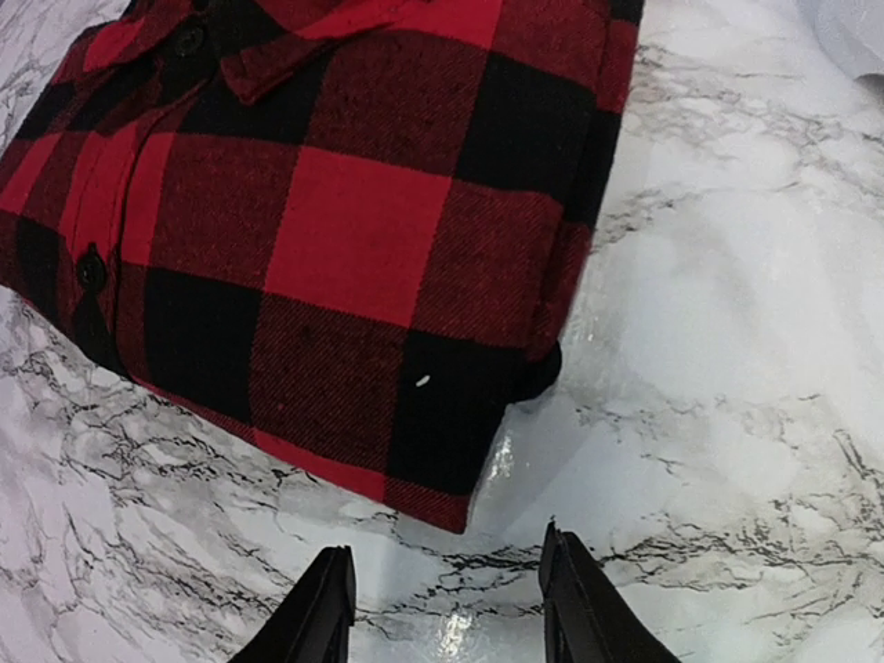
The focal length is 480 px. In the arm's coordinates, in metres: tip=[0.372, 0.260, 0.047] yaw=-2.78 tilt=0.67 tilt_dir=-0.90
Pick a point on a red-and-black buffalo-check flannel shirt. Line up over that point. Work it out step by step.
Red-and-black buffalo-check flannel shirt: at (305, 214)
Where the gripper would land: (465, 529)
Gap right in the picture ≈ -0.029 m
Gap up in the picture ≈ 0.081 m
Picture right, in the arm's axes = (cos(yaw), sin(yaw)) = (cos(-2.78), sin(-2.78)) = (-0.935, -0.354)
Picture up, in the arm's axes = (-sin(yaw), cos(yaw)) = (0.354, -0.935)
Move = gap right × picture right + gap up × picture up = -0.029 × (-0.935, -0.354) + 0.081 × (0.354, -0.935) = (0.056, -0.065) m
Target = tip + move = (0.372, 0.260) + (0.056, -0.065) = (0.428, 0.195) m
Length of the move = √(0.056² + (-0.065)²) = 0.086 m
Lined up before moving (within 0.02 m)? 0.086 ≥ 0.02, so no
